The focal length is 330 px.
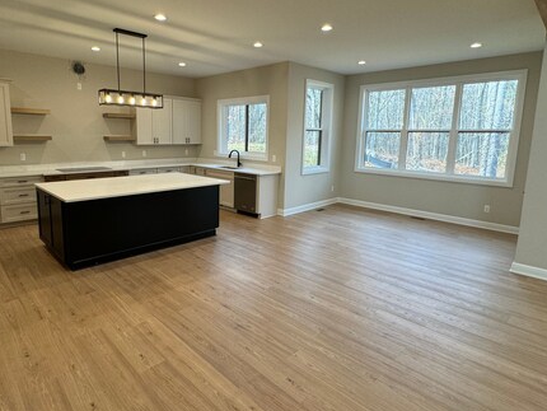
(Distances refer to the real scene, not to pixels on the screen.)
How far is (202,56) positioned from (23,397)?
486cm

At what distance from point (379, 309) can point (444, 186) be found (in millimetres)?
3957

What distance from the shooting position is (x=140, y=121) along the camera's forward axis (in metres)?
5.98

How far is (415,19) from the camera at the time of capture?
361 centimetres

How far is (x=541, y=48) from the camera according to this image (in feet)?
16.4

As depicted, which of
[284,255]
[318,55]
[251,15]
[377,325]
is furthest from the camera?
[318,55]

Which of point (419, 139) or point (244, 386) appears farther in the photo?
point (419, 139)

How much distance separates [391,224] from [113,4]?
5.16 m

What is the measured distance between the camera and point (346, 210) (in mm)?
6833

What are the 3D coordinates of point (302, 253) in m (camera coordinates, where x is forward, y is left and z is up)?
(4.26, -0.32, -0.59)

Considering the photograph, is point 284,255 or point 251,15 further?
point 284,255

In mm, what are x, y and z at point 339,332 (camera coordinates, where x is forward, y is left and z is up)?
(2646, -470, -952)

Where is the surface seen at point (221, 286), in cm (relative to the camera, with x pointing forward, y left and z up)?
(323, 53, -79)

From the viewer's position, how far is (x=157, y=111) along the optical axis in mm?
6219

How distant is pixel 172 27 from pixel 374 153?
477cm

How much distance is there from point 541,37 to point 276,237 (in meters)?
4.26

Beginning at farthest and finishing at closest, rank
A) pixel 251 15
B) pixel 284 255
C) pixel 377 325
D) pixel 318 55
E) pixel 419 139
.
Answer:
pixel 419 139 > pixel 318 55 > pixel 284 255 > pixel 251 15 > pixel 377 325

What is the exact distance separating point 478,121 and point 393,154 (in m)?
1.45

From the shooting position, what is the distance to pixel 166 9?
307 cm

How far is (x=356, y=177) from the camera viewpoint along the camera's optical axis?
283 inches

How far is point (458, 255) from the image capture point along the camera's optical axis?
452 centimetres

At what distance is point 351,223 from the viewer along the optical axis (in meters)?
5.87
